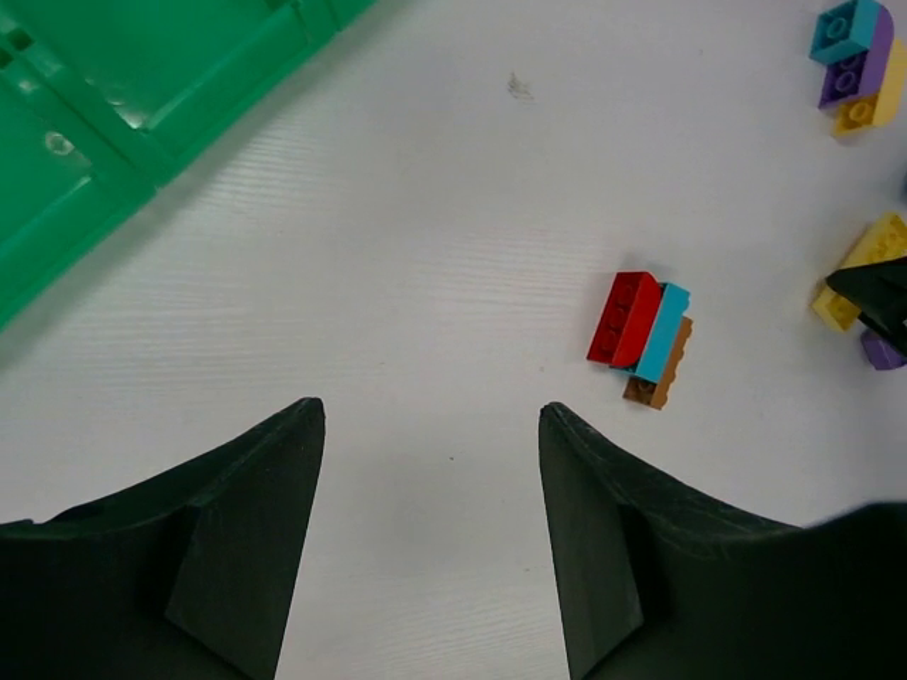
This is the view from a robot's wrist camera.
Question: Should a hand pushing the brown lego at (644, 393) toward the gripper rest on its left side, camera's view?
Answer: no

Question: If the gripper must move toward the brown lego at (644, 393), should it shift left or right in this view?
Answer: right

